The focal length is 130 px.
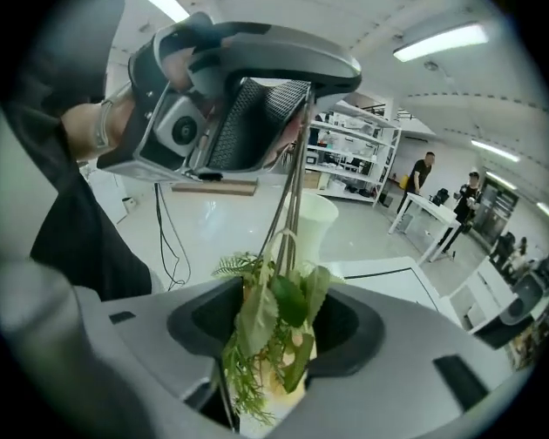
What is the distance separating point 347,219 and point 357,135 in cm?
161.6

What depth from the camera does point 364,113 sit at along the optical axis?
5.459ft

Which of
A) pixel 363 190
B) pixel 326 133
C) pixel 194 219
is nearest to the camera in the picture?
pixel 194 219

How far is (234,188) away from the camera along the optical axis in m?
2.457

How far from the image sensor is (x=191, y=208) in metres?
2.004

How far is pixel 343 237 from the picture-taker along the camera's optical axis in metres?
1.665

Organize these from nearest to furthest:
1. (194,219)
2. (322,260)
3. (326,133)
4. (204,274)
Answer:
(204,274) → (322,260) → (194,219) → (326,133)

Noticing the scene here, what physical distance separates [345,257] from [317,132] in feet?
7.383

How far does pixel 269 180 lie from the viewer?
2947mm

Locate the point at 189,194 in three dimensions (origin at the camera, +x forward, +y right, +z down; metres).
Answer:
(2.403, -1.744, -0.501)

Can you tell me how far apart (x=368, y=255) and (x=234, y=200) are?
7.303ft

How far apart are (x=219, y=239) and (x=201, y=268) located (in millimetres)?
431

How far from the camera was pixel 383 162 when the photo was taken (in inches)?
92.40

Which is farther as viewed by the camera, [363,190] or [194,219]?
[363,190]

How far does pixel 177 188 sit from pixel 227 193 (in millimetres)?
1147

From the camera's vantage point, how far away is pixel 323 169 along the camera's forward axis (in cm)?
230.0

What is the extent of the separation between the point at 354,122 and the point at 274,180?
2151 mm

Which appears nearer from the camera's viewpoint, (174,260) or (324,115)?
(174,260)

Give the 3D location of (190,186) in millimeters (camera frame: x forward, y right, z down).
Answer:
(2413, -1744, -669)

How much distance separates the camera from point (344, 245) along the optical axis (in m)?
1.543

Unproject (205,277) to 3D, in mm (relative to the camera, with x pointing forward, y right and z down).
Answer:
(1096, -647, 544)

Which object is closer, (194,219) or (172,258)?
(172,258)

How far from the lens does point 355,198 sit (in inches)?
99.93
